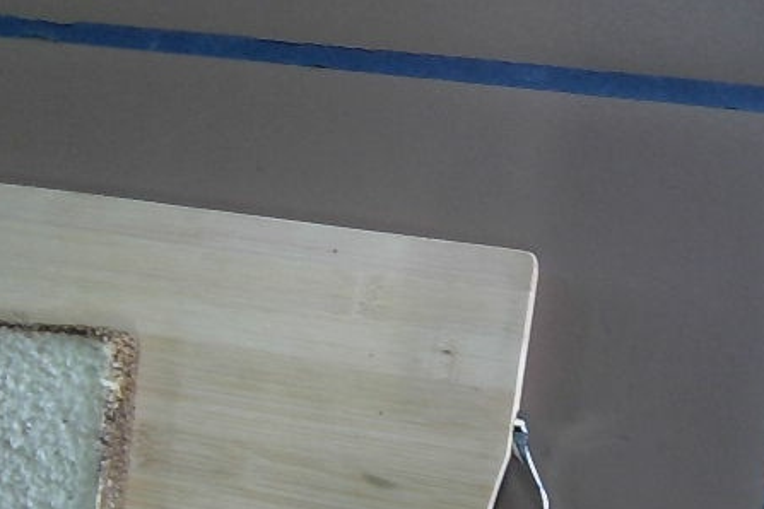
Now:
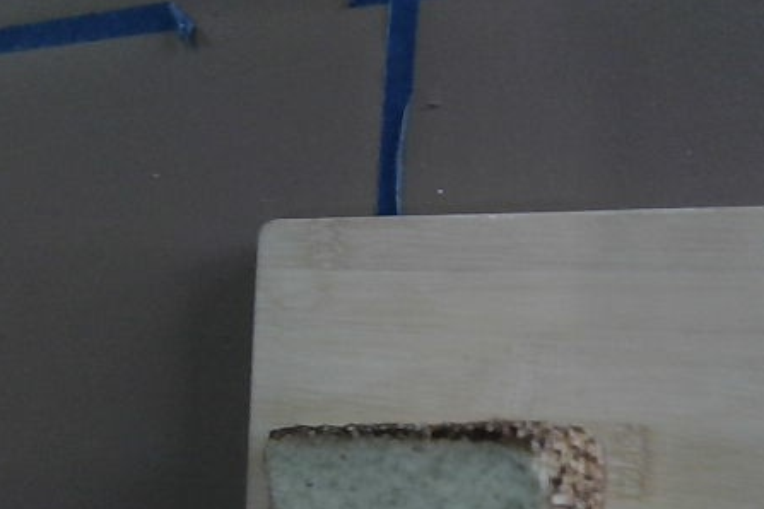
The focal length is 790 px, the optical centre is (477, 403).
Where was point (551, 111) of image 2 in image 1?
[9, 119]
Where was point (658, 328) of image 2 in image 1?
[36, 258]
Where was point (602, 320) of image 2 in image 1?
[7, 249]
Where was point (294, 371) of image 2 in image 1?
out of view
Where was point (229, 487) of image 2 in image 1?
out of view
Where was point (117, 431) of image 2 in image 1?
out of view
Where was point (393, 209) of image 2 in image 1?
out of view
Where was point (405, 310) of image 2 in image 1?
out of view
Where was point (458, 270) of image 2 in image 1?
out of view
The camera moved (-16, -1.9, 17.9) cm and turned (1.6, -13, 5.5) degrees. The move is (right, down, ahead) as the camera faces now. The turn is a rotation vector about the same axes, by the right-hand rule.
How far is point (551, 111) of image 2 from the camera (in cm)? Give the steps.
Same point in image 1: (9, 119)
Lens distortion: small
Without the rotation = (9, 119) rotated by (-1.6, 13, -5.5) degrees = (208, 204)
Shift in x = 208 - 551 = -343 px
Pixels from centre = 208 - 477 = -269 px
Depth = (focal length * move right - pixels from centre * move ahead) / shift = (790 * (-16) - (-269) * 17.9) / (-343) = (-12640 - (-4815.1)) / (-343) = -7824.9 / (-343) = 22.8 cm
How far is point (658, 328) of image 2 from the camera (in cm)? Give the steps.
Same point in image 1: (36, 258)
Lens distortion: small
Without the rotation = (36, 258) rotated by (-1.6, 13, -5.5) degrees = (240, 324)
Shift in x = 240 - 658 = -418 px
Pixels from centre = 240 - 477 = -237 px
Depth = (focal length * move right - pixels from centre * move ahead) / shift = (790 * (-16) - (-237) * 17.9) / (-418) = (-12640 - (-4242.3)) / (-418) = -8397.7 / (-418) = 20.1 cm
